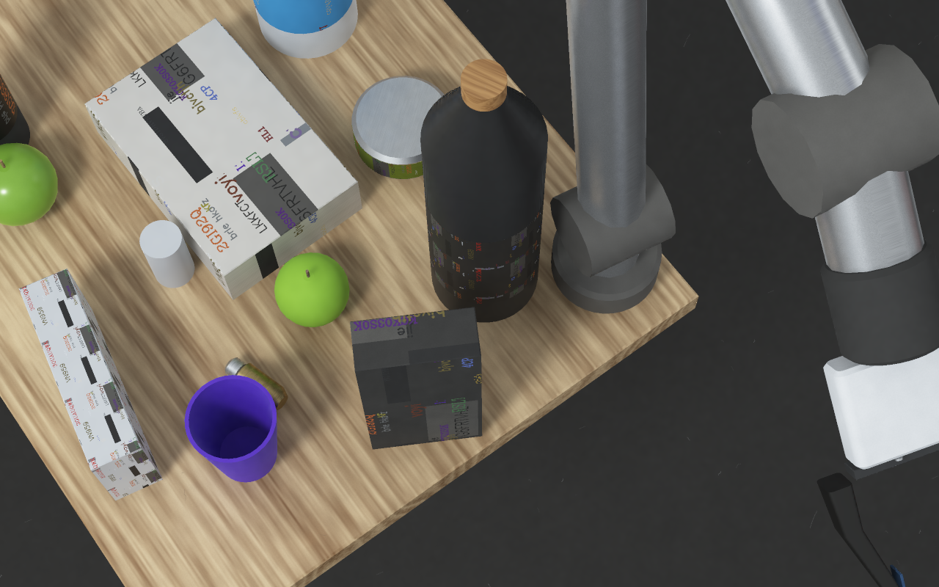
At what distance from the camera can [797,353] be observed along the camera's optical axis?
6.977 ft

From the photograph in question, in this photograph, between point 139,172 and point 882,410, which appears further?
point 139,172

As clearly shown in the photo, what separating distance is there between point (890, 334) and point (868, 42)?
5.191 feet

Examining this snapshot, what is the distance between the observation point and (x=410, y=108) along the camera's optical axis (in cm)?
131.8

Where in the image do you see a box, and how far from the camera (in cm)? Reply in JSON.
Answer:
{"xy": [225, 157], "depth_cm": 128.5}

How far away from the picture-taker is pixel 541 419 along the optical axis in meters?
2.094

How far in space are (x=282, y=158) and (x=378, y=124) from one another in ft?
0.286

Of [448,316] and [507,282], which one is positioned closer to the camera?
[448,316]

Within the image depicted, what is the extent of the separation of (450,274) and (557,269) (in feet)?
0.327

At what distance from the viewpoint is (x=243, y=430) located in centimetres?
124.2

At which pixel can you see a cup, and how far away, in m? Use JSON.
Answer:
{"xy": [234, 426], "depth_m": 1.238}

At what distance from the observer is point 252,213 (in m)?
1.265

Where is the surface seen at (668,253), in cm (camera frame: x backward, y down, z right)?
(-218.6, -5.6, 27.7)

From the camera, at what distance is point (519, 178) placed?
3.496 feet

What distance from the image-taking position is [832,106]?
792mm

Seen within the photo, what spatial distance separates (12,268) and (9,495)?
0.840 metres

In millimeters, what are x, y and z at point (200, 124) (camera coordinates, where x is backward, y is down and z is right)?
(-1297, -139, -222)

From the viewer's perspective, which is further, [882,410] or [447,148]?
[447,148]

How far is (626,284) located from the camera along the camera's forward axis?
1.254 meters
